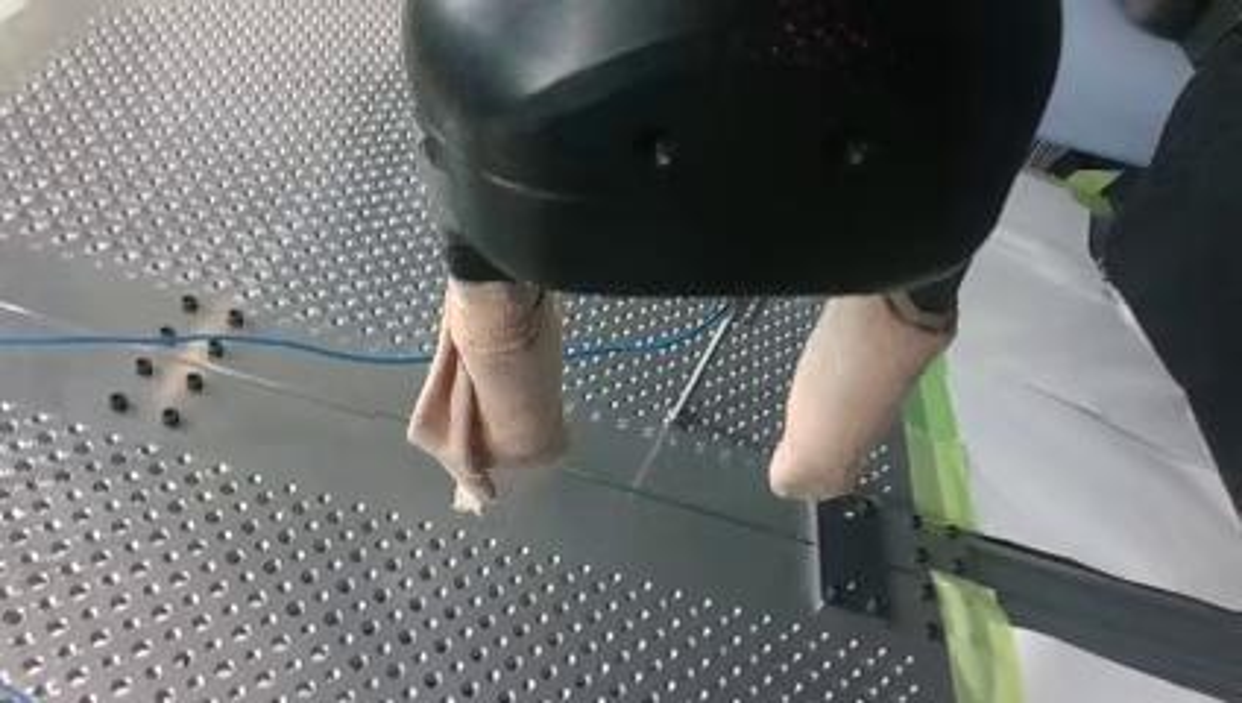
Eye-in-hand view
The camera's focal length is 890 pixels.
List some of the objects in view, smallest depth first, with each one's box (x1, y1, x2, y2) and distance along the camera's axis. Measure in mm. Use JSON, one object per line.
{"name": "blue cable", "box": [0, 305, 726, 366], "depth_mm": 512}
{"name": "green tape", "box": [905, 360, 1025, 703], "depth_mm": 603}

